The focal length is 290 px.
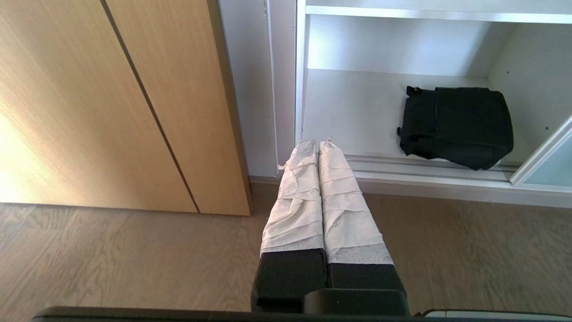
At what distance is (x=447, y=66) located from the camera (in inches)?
47.47

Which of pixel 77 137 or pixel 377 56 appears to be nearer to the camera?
pixel 77 137

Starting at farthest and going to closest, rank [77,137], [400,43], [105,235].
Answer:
[400,43] > [105,235] > [77,137]

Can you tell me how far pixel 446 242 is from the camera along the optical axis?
833 millimetres

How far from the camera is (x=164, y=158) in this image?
2.246 feet

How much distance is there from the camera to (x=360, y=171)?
91.0cm

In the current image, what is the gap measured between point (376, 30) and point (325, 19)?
20.2 cm

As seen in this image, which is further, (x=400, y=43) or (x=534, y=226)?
(x=400, y=43)

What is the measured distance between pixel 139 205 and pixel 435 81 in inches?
47.39

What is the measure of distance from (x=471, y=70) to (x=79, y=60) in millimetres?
1346

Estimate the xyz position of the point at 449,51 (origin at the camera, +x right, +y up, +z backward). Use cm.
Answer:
(64.9, 45.0, -115.6)

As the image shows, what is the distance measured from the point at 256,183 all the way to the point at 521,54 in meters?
0.995

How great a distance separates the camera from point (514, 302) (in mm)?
726

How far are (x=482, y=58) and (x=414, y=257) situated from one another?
87.9 centimetres

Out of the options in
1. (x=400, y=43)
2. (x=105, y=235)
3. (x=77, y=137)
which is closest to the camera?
(x=77, y=137)

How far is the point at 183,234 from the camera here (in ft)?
2.785

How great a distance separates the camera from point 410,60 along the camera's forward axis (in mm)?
1206

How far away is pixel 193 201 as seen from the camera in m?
0.825

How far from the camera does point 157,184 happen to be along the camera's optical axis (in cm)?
76.7

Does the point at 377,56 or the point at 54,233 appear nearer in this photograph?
the point at 54,233

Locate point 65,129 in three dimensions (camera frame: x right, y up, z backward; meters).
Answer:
(-0.482, 0.076, -0.626)

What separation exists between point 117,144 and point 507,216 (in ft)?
3.617

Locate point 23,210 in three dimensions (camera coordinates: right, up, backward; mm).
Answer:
(-858, -153, -934)
